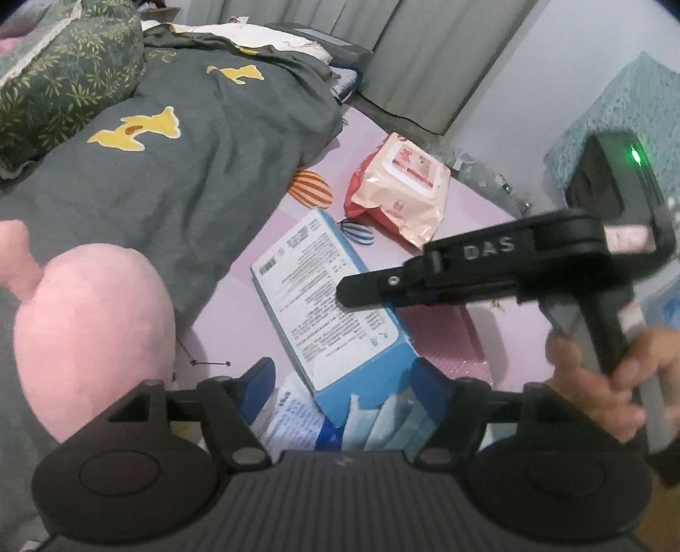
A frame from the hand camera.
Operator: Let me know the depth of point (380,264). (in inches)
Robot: about 12.9 inches
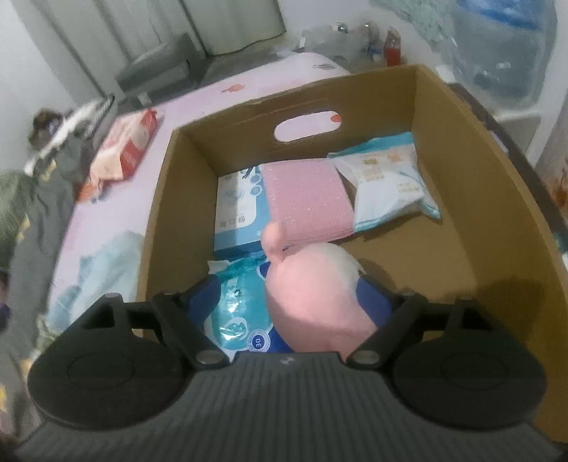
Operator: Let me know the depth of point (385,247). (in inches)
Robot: about 9.9 inches
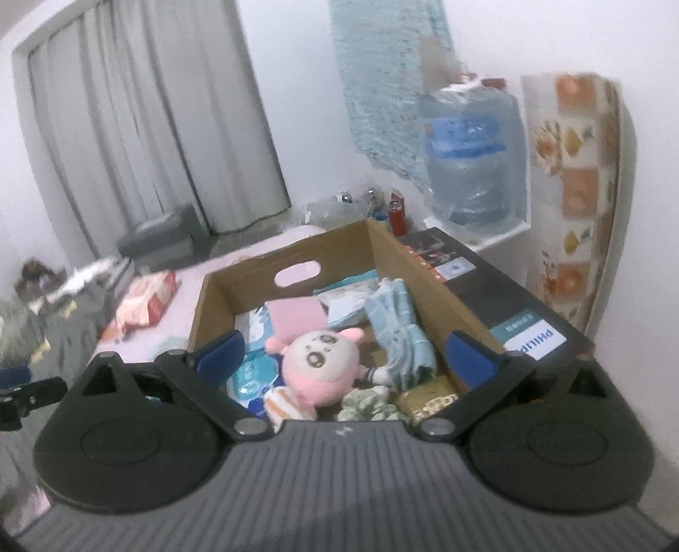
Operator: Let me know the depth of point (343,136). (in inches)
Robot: about 83.6 inches
